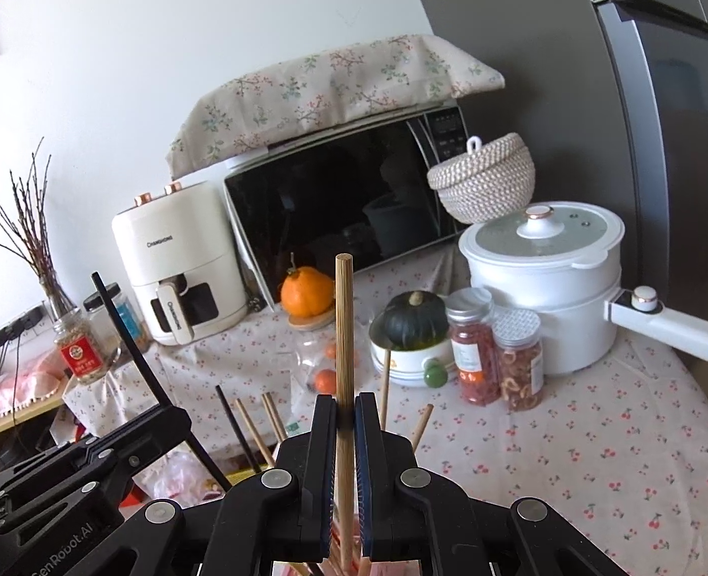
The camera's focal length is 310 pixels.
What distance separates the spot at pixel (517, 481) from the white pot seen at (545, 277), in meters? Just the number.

0.227

